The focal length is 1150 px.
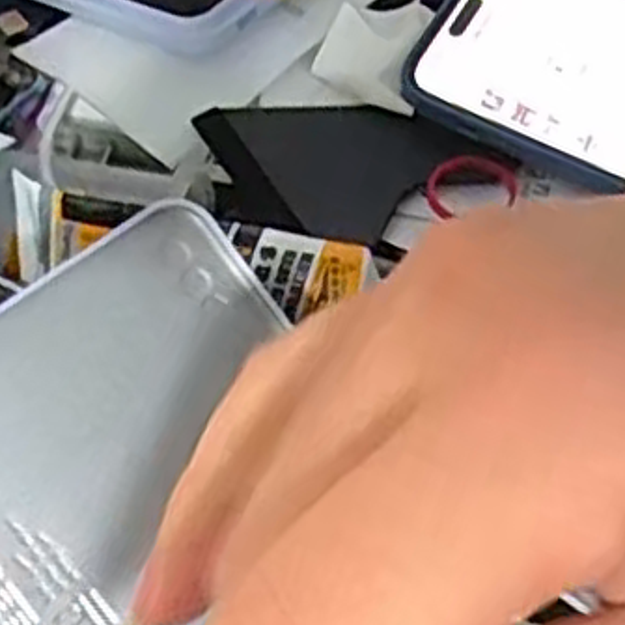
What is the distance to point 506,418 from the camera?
11.7 centimetres

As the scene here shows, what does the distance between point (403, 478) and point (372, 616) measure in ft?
0.045

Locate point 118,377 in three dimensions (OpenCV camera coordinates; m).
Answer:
(-0.049, 0.016, 0.301)

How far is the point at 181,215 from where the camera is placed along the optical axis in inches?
12.11

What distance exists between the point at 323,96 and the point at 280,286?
97 millimetres

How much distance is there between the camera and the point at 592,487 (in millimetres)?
116

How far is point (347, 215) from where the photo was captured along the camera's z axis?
1.274 ft

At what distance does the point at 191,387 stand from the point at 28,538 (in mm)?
53

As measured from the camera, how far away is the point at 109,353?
30.0 cm

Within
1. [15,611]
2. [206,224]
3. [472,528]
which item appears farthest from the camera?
[206,224]

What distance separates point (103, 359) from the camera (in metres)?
0.300

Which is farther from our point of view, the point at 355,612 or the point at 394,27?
the point at 394,27

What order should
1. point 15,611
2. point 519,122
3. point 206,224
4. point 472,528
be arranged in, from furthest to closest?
point 519,122 > point 206,224 > point 15,611 > point 472,528

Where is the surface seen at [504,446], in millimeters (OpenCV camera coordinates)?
(19, 13, 117)

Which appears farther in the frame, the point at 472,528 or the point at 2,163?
the point at 2,163

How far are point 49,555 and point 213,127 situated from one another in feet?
0.550

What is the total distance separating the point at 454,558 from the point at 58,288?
0.649 feet

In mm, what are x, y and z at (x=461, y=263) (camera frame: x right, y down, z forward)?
(18, -6, 137)

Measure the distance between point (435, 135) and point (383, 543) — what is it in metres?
0.296

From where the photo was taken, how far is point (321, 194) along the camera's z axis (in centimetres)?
39.1

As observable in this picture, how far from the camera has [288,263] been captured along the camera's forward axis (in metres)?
0.342

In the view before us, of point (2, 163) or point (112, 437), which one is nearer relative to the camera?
point (112, 437)

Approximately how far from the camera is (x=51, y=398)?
29.4cm
